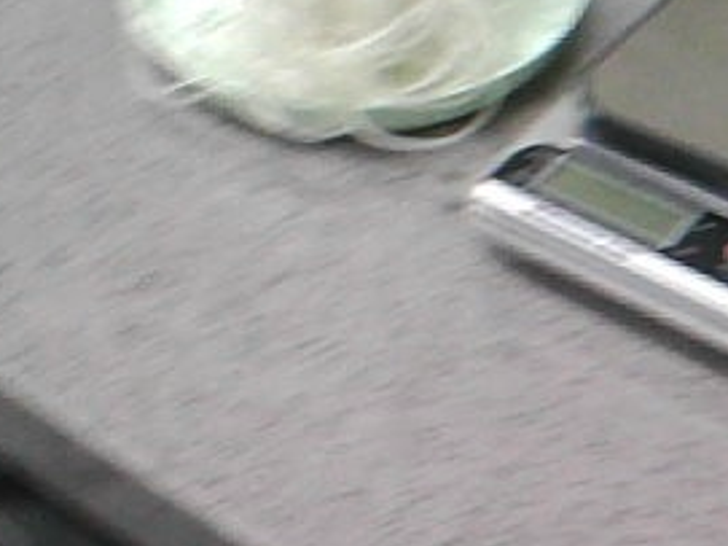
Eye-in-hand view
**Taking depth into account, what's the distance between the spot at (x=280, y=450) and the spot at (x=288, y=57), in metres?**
Approximately 0.160 m.

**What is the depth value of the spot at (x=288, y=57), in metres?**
Approximately 0.489 m.

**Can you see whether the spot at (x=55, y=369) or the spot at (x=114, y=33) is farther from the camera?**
The spot at (x=114, y=33).

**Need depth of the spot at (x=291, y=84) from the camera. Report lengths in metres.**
Approximately 0.489 m.

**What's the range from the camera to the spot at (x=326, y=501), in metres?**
Approximately 0.381 m.

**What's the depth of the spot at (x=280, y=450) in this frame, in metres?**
Approximately 0.395 m.

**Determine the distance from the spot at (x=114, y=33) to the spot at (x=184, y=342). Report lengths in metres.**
Approximately 0.181 m.

